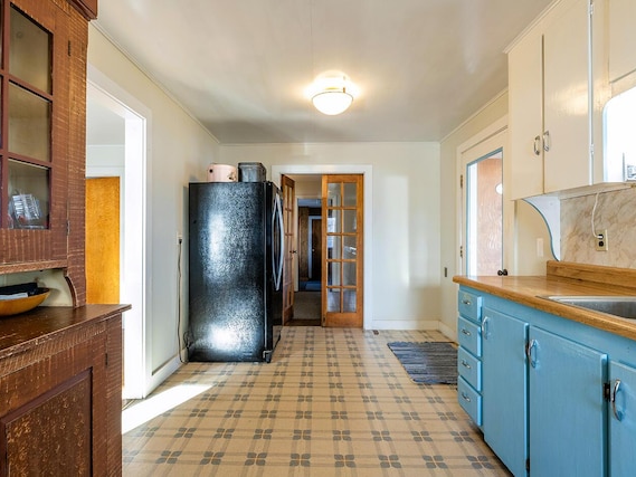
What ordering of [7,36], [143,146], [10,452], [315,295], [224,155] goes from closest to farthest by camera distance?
[10,452] → [7,36] → [143,146] → [224,155] → [315,295]

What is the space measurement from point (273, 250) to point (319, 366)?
115cm

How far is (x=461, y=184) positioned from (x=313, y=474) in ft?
9.97

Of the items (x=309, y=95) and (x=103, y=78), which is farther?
(x=309, y=95)

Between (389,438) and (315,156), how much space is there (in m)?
3.18

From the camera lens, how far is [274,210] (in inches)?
123

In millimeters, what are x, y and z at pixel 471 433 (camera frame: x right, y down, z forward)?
(926, 1188, 1997)

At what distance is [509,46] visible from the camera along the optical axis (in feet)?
6.70

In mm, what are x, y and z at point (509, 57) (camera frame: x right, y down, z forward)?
(1207, -1148, 2092)

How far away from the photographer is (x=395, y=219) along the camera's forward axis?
13.7ft

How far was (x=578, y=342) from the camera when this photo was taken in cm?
115

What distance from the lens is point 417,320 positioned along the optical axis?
4179 mm

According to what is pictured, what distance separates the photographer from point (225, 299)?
2976 mm

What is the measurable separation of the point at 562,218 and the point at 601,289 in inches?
23.1

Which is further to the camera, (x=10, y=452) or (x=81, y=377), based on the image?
(x=81, y=377)

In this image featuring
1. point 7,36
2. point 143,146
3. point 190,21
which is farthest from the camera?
point 143,146

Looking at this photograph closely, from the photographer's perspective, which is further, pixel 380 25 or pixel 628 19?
pixel 380 25

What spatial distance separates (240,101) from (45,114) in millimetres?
1929

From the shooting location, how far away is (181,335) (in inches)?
117

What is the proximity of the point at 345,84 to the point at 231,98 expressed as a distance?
998 millimetres

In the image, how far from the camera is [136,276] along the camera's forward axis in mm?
2290

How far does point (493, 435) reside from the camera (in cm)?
173

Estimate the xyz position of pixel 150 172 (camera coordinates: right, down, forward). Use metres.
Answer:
(-1.26, -0.49, 2.37)
